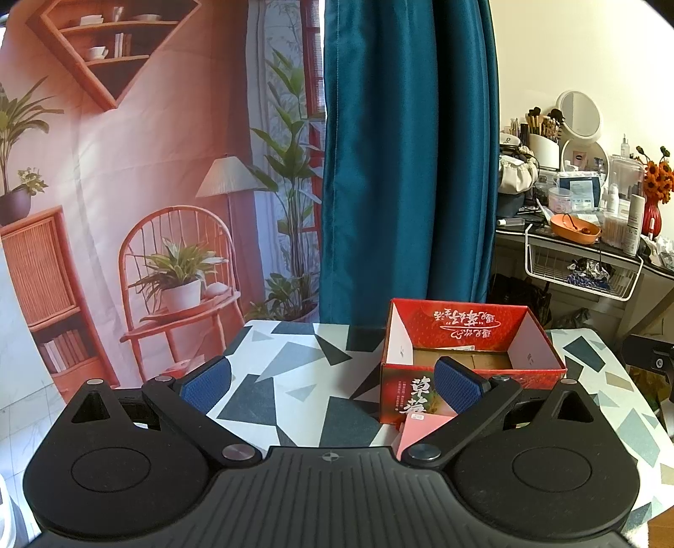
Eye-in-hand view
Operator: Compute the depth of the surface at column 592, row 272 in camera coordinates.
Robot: 64.8 centimetres.
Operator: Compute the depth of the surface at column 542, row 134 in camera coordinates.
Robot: 82.1 centimetres.
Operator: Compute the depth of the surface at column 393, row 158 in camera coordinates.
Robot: 56.6 centimetres.
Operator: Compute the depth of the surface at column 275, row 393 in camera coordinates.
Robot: 57.1 centimetres.
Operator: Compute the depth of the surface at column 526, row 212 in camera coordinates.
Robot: 78.0 centimetres.
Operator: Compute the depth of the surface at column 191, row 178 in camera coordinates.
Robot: 86.7 centimetres.
